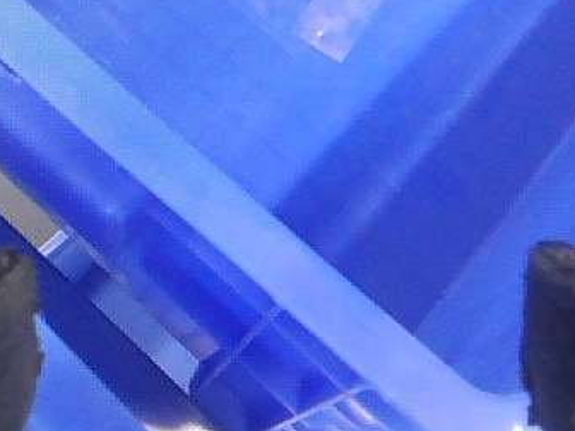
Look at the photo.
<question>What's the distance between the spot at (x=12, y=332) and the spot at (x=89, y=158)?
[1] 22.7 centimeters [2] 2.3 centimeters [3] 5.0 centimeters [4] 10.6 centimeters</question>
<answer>4</answer>
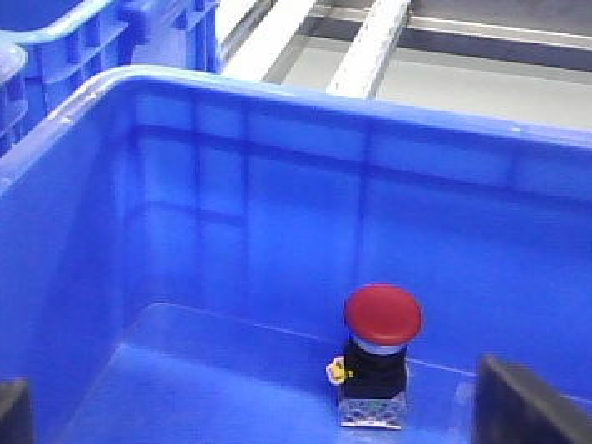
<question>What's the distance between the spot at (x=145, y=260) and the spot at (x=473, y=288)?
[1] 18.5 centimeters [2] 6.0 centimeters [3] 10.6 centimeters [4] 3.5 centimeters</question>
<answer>1</answer>
